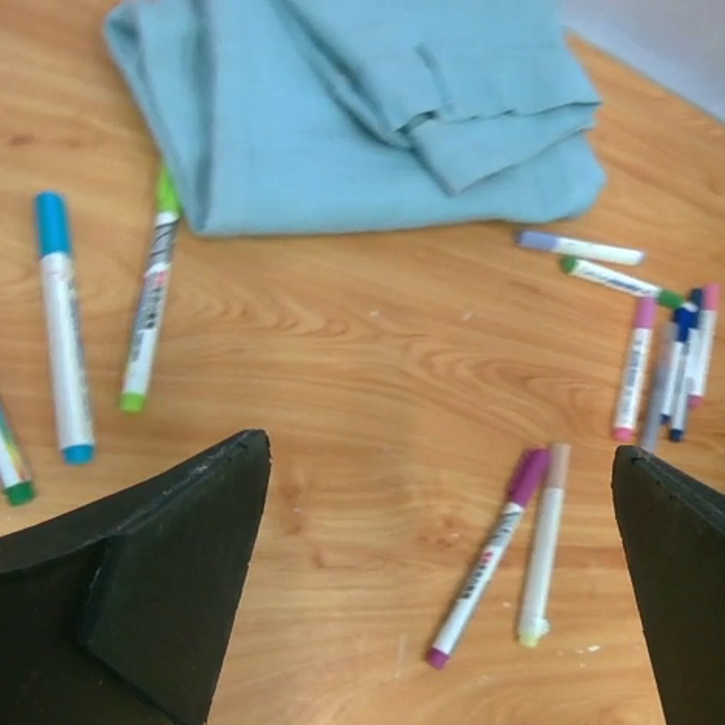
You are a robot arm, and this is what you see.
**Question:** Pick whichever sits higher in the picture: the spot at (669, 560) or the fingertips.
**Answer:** In the picture, the fingertips appear higher than the spot at (669, 560).

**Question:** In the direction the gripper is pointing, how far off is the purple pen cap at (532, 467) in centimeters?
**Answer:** That'd be 11.4 cm.

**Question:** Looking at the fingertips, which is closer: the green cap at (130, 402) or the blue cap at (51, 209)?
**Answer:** The green cap.

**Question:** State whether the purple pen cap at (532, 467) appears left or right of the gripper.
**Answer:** It's right for the purple pen cap at (532, 467).

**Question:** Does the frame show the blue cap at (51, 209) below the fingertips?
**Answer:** No.

